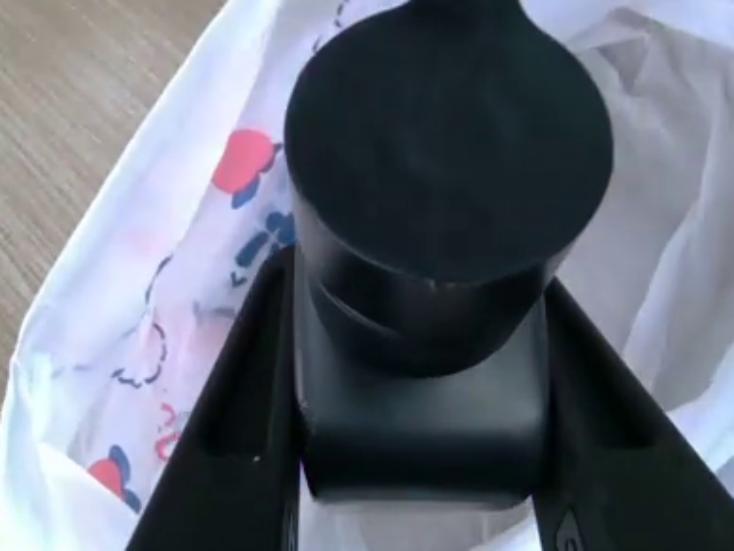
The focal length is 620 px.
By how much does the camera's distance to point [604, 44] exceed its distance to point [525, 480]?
0.18 m.

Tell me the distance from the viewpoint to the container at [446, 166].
0.06 m.

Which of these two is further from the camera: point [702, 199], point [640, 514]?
Point [702, 199].

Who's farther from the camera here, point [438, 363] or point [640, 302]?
Point [640, 302].

